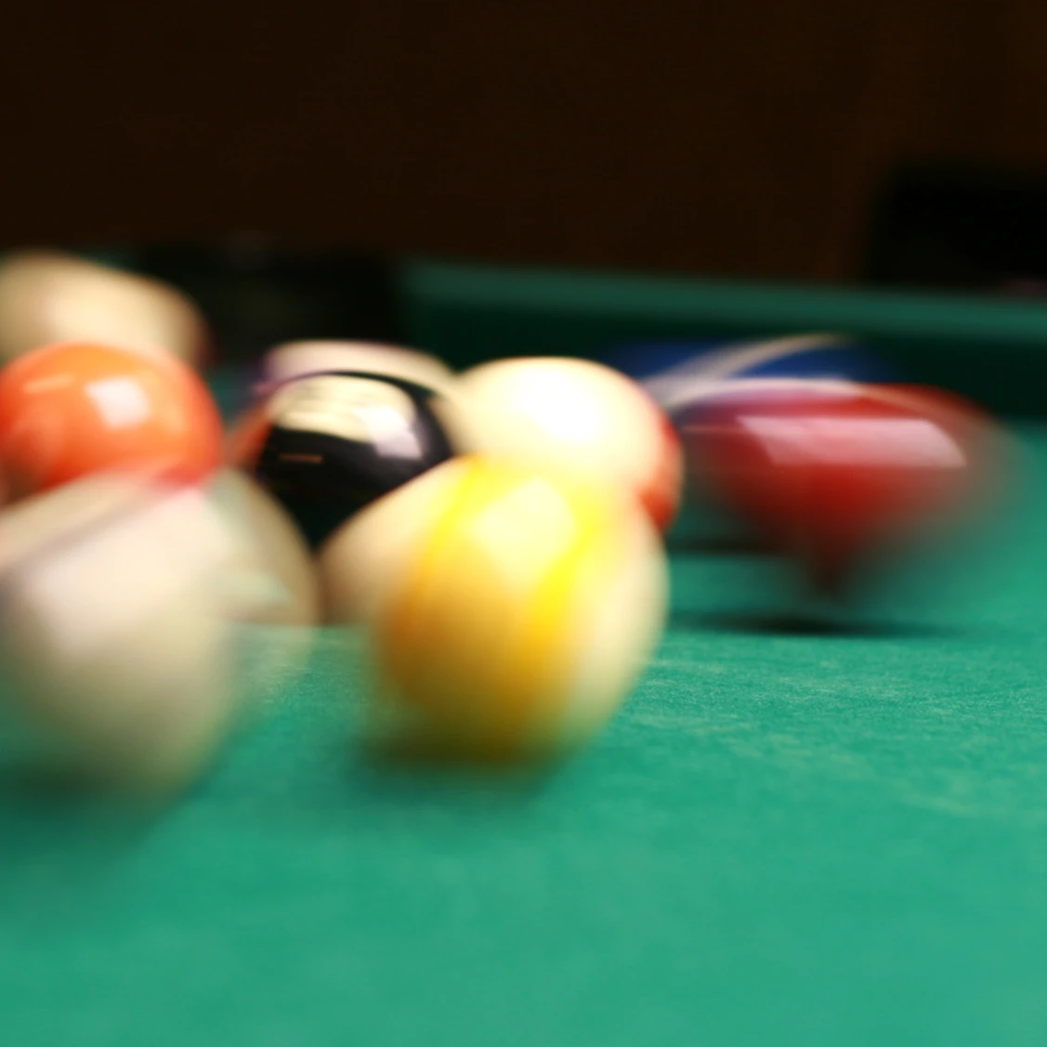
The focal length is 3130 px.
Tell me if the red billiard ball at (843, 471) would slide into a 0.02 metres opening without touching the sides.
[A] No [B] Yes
[A]
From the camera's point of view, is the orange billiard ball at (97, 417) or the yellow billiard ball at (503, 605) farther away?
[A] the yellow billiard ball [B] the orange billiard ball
[B]
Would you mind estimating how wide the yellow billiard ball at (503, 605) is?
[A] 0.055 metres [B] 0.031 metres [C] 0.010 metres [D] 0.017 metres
[A]
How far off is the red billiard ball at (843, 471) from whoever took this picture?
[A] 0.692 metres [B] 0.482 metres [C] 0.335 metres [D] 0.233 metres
[A]
